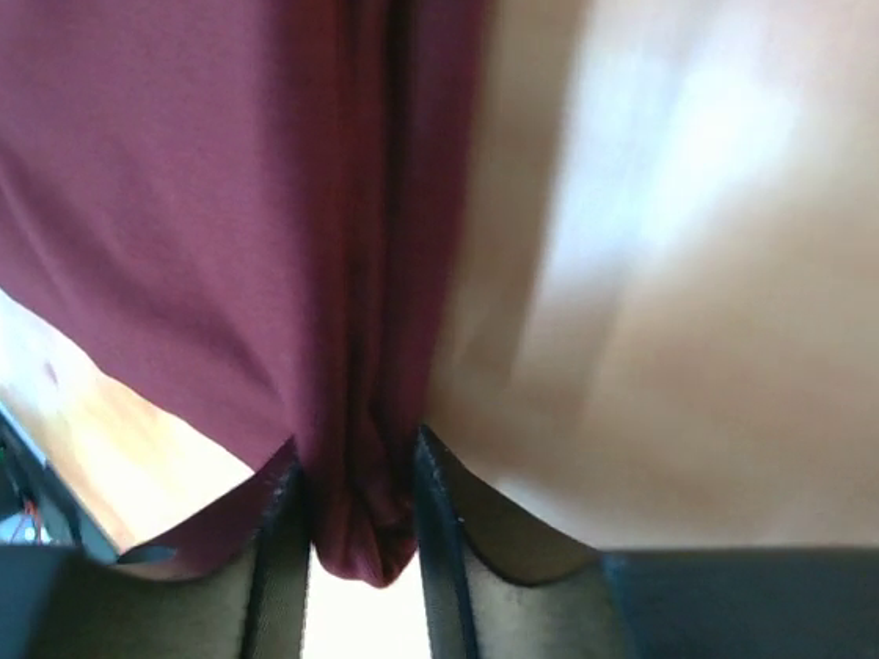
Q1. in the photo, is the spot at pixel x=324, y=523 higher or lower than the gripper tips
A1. lower

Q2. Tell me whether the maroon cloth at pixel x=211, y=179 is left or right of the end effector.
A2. left

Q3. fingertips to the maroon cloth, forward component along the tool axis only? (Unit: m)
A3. 0.047

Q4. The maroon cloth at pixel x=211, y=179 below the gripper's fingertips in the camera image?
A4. no

